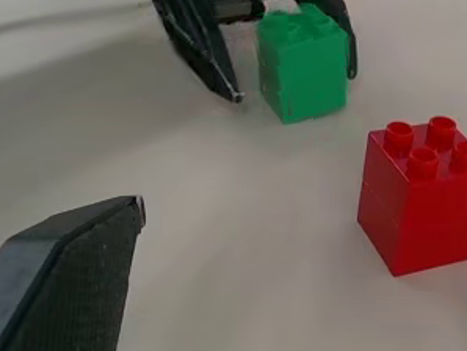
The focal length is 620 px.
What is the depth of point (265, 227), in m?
0.220
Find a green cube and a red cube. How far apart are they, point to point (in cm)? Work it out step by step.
Green cube: pixel (301, 47), depth ≈ 25.7 cm
Red cube: pixel (427, 174), depth ≈ 18.1 cm
Offset across the image ≈ 6.5 cm
Depth offset = 25.7 - 18.1 = 7.6 cm
Straight-line distance = √(offset across the image² + depth offset²) = √(6.5² + 7.6²) = 10.0 cm
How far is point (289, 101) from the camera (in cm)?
27.3
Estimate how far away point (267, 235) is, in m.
0.217
